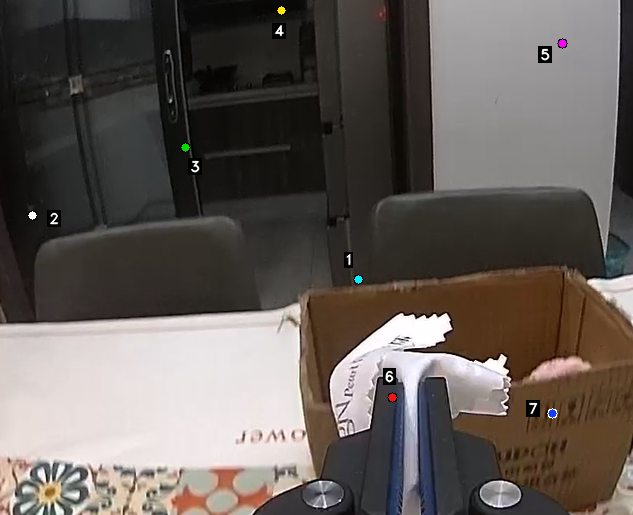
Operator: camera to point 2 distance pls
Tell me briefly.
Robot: 1.71 m or so.
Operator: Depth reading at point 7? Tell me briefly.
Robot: It's roughly 0.30 m from the lens.
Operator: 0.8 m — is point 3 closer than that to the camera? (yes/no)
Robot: No.
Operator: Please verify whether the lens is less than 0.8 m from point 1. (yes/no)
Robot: No.
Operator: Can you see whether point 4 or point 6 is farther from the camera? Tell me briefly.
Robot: The farther one is point 4.
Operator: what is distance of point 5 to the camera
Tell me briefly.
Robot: 1.30 m or so.
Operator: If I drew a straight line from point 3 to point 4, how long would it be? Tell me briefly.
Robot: About 2.23 m, straight-line.
